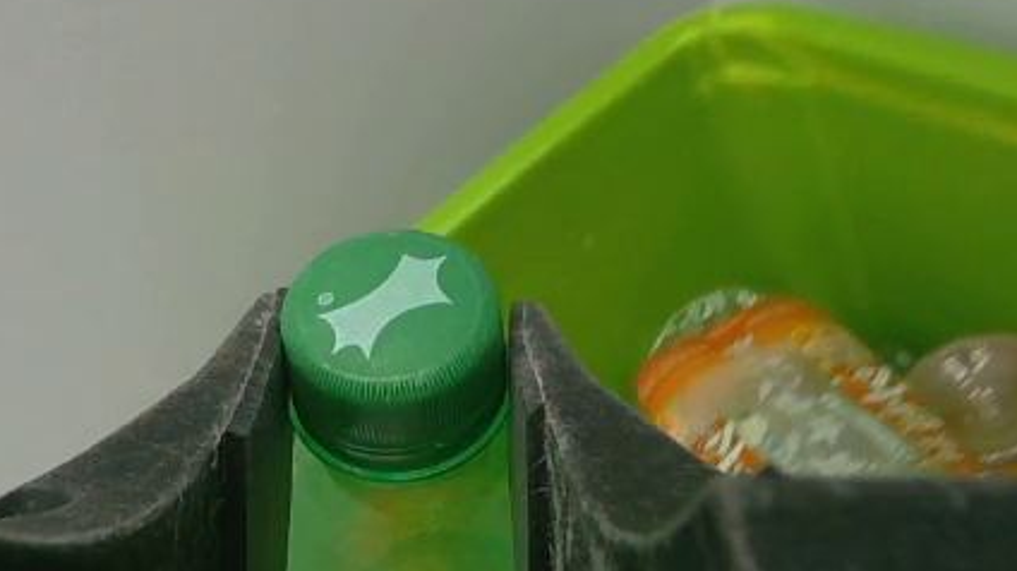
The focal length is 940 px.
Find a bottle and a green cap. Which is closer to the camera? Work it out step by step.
Bottle: pixel (1013, 399), depth ≈ 32.6 cm
Green cap: pixel (389, 315), depth ≈ 12.2 cm
Comparison: 12.2 < 32.6
Answer: green cap
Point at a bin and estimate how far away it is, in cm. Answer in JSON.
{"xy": [939, 188], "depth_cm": 34.0}
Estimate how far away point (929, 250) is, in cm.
36.7
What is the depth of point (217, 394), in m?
0.104
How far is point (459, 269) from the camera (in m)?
0.128
